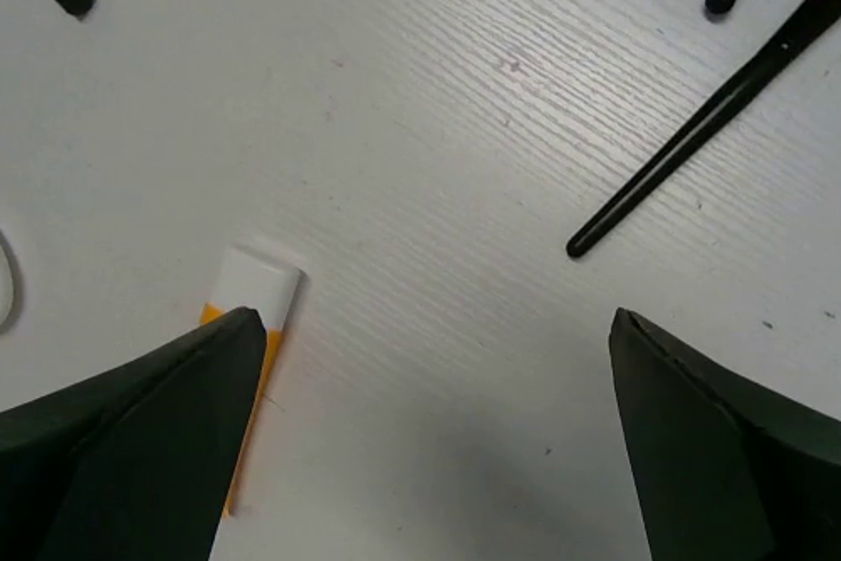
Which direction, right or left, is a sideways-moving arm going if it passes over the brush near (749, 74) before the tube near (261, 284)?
Left.

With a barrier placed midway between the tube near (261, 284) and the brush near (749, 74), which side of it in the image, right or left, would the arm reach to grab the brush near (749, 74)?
Right.

